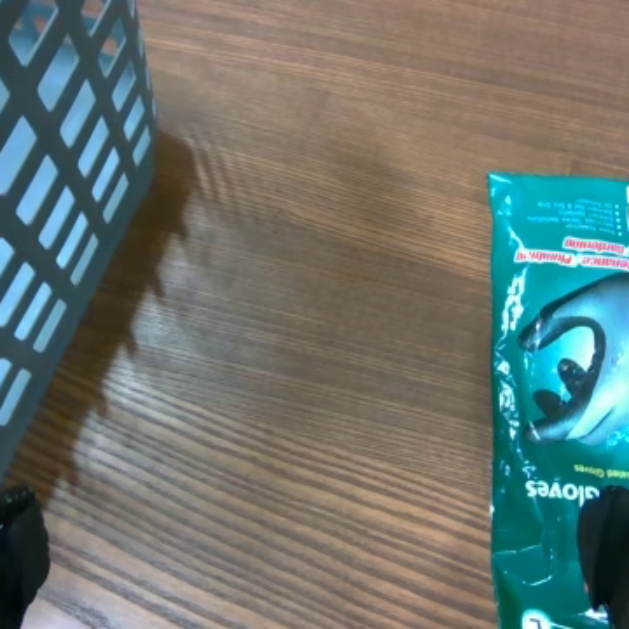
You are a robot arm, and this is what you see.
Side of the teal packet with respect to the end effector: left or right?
right
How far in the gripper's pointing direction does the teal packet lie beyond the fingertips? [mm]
roughly 182 millimetres
